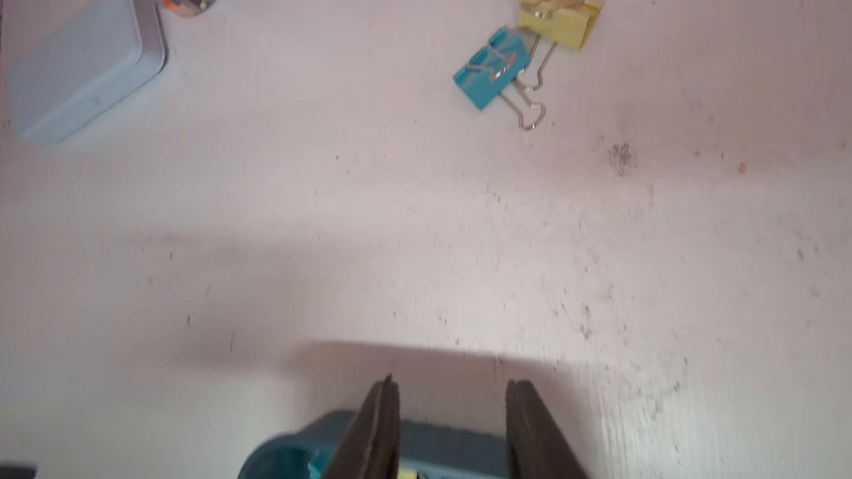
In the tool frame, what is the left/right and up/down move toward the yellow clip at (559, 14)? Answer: right 3 in, up 4 in
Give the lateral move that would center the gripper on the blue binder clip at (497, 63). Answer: right 1 in
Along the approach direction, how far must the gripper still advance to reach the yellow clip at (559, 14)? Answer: roughly 8 in
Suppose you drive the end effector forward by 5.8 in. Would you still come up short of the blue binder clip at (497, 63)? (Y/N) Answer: Y
